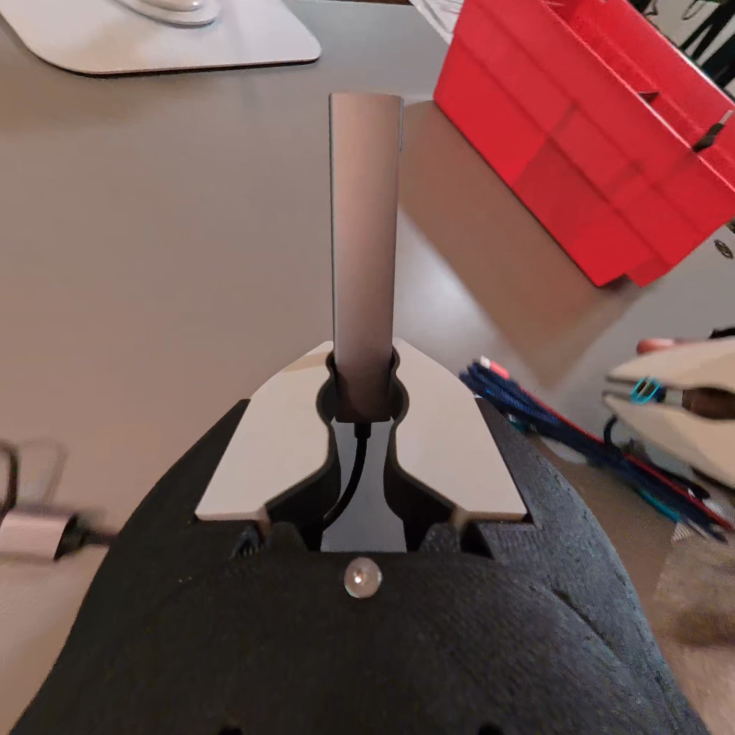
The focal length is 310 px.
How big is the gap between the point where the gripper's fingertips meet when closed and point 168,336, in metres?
0.101

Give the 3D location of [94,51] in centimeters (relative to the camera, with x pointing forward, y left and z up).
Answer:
(20.7, 18.3, 21.2)

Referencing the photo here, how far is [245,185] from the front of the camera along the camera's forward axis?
0.687 ft

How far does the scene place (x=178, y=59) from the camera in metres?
0.229

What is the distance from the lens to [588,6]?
341 mm

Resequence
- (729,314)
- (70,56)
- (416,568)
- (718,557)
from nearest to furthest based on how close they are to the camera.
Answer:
(416,568), (70,56), (718,557), (729,314)

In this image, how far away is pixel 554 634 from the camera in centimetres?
4.4

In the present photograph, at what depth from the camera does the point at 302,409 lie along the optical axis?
0.296ft

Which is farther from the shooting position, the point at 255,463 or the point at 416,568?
the point at 255,463

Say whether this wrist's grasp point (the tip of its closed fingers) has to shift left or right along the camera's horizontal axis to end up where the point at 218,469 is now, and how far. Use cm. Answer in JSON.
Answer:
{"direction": "left", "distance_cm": 3.3}

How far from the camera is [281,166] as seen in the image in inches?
8.92

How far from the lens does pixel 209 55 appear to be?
24.2 centimetres

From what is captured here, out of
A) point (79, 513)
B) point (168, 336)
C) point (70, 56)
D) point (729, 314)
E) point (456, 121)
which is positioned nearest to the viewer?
point (79, 513)

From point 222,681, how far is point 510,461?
6.6cm

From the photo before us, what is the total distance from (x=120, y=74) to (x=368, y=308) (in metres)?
0.269

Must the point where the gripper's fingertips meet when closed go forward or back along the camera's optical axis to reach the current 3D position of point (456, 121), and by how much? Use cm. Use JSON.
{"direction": "forward", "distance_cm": 17.7}

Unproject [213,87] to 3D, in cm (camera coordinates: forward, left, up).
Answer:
(23.5, 11.8, 21.3)

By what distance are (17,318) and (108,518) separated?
0.330ft

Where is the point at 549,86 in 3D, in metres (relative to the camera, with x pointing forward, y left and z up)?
(0.247, -0.146, 0.225)

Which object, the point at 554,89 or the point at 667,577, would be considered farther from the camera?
the point at 554,89

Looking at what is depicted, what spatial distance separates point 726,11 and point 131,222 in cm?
179.3

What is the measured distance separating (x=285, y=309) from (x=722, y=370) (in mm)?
205

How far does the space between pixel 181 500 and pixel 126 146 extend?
23.6 cm

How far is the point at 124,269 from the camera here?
16.3cm

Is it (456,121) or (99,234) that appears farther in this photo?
(456,121)

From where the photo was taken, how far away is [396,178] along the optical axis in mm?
95

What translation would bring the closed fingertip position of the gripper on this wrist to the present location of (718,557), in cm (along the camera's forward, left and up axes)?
(7.8, -25.4, -14.6)
